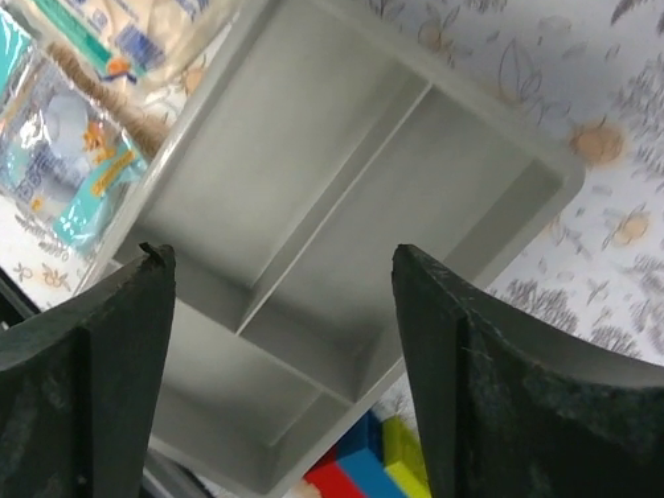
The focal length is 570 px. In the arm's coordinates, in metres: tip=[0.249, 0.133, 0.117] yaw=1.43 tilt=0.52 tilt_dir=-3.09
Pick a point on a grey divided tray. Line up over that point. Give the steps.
Grey divided tray: at (340, 153)
Spot straight below the gripper: (314, 136)
Gap right in the image ≈ 0.012 m
Gap up in the image ≈ -0.008 m
Image right, in the arm's axes = (cos(yaw), sin(yaw)) = (cos(1.43), sin(1.43)) = (0.140, 0.990)
Image up, in the arm's axes = (-sin(yaw), cos(yaw)) = (-0.990, 0.140)
Move = gap right * image right + gap up * image up = 0.012 * (0.140, 0.990) + (-0.008) * (-0.990, 0.140) = (0.010, 0.011) m
Target = tip + move = (0.249, 0.133) + (0.010, 0.011) = (0.259, 0.144) m
Distance to move = sqrt(0.010^2 + 0.011^2) = 0.015 m
Already lined up (within 0.02 m)? 0.015 < 0.02, so yes
